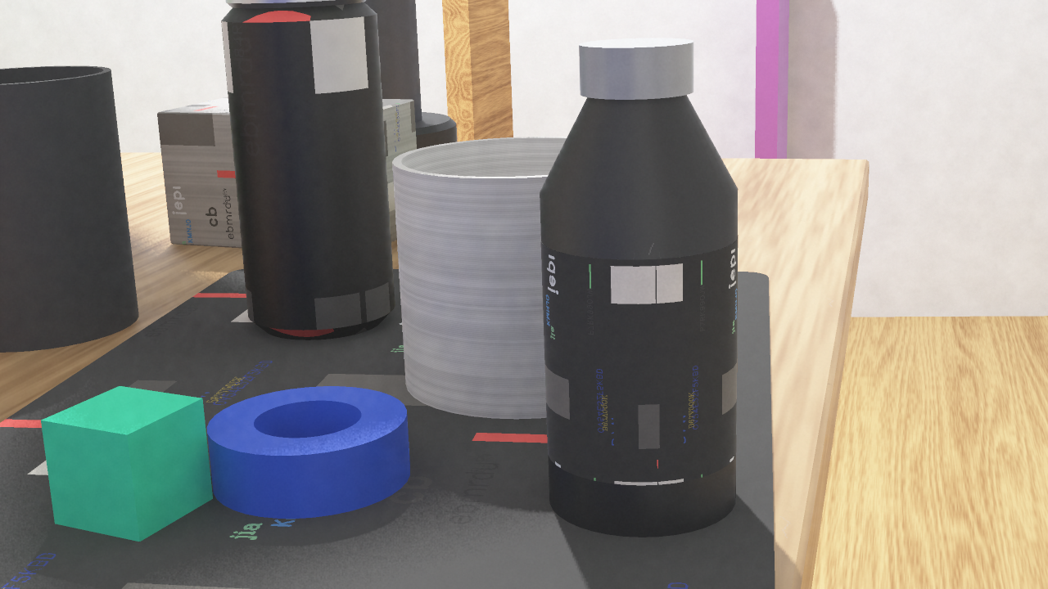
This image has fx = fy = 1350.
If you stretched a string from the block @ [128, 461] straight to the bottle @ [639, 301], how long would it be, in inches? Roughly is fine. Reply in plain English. Just about 6 inches.
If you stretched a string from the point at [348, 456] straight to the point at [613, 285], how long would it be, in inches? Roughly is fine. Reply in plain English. Just about 4 inches.
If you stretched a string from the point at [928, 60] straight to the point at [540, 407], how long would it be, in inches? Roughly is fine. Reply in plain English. Just about 114 inches.
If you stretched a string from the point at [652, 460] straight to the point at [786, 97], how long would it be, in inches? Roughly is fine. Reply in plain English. Just about 113 inches.
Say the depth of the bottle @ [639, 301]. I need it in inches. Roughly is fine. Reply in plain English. Estimated at 13 inches.
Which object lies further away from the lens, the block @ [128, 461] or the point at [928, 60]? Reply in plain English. Farther: the point at [928, 60]
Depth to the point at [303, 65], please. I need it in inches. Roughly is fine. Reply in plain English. Estimated at 20 inches.
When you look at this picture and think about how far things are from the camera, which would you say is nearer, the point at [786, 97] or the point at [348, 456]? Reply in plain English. The point at [348, 456] is closer.
